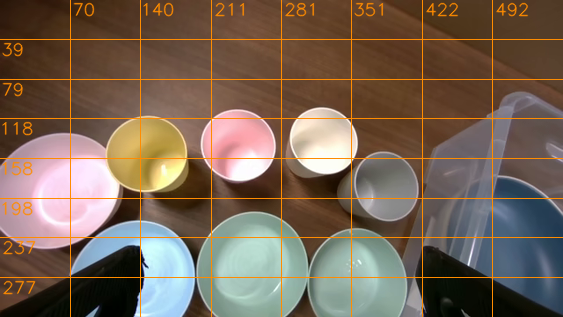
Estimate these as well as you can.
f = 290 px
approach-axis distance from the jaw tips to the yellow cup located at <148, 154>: 24.5 cm.
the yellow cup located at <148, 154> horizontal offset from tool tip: 16.4 cm to the left.
